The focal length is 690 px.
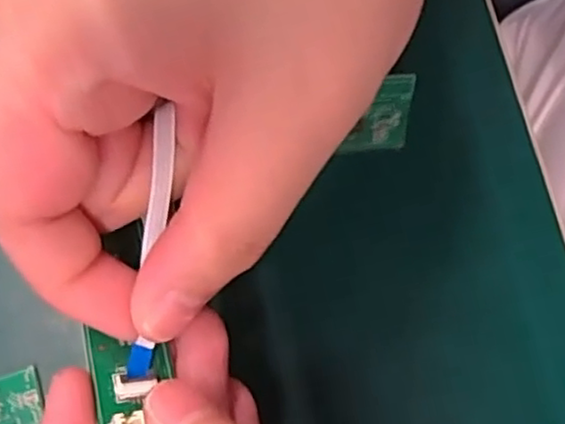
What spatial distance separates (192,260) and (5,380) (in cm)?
9.2

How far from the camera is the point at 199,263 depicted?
12.7 centimetres

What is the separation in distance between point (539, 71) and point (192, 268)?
0.963 ft

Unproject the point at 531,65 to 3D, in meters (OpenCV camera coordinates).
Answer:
(0.128, -0.076, 0.376)

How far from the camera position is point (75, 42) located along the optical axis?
99 mm

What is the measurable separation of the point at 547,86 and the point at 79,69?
0.305 meters

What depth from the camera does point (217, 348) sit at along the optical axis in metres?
0.144

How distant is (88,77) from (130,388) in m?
0.063

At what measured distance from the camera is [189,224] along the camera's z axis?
0.418 feet

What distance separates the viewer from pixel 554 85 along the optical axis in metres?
0.352

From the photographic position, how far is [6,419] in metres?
0.181

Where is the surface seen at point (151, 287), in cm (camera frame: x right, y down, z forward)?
(-2.5, 1.5, 13.0)

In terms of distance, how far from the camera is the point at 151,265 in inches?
5.16

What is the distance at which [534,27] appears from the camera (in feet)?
1.276

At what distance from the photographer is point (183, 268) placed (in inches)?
5.04

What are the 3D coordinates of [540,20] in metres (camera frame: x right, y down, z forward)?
(0.137, -0.103, 0.390)
